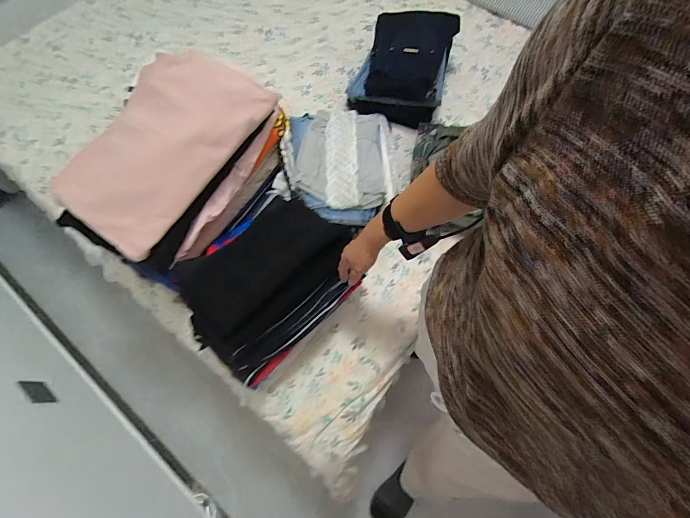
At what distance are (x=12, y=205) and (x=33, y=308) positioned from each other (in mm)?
580

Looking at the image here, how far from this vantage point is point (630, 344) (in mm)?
181

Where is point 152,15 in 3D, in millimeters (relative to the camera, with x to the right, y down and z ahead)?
(-734, -926, 1311)

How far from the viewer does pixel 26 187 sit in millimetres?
1126

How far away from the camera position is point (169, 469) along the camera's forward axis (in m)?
1.252

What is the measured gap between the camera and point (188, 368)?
1.434 m

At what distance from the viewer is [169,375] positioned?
4.589 ft

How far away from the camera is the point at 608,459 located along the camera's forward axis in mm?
207

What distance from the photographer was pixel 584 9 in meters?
0.174

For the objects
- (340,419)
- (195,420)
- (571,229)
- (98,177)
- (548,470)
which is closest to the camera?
(571,229)

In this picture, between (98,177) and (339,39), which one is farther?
(339,39)

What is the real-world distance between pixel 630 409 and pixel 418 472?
1.076 meters

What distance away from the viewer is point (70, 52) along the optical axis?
4.145 feet

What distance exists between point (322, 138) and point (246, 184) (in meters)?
0.249

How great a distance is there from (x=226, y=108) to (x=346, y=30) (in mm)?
718

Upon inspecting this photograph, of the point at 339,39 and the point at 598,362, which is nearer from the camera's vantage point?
the point at 598,362

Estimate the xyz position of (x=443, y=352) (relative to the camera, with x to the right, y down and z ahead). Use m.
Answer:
(0.107, 0.102, 0.375)

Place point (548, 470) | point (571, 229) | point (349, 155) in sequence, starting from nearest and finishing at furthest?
point (571, 229) < point (548, 470) < point (349, 155)

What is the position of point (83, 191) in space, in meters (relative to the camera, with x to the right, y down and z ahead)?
(-0.530, -0.137, 0.697)

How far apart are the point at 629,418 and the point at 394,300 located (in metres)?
0.708

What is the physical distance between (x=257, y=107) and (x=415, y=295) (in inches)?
23.65

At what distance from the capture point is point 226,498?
1210 mm
